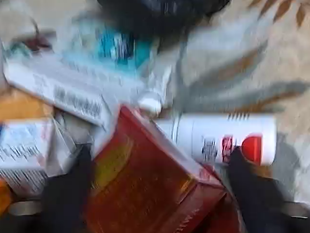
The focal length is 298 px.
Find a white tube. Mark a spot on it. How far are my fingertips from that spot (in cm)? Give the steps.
Where the fingertips would meet: at (161, 156), depth ≈ 12.9 cm
White tube: at (227, 136), depth ≈ 16.4 cm
Ahead = object depth - fingertip depth = 16.4 - 12.9 = 3.5 cm
Right of the fingertips ≈ 3.7 cm
Down from the fingertips ≈ -0.1 cm
Total distance = sqrt(ahead^2 + right^2 + down^2) = sqrt(3.5^2 + 3.7^2 + (-0.1)^2) = 5.1 cm
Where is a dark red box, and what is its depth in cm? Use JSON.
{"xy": [155, 199], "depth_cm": 11.0}
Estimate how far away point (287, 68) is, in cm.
21.4
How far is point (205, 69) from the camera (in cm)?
23.0
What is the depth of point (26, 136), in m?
0.175
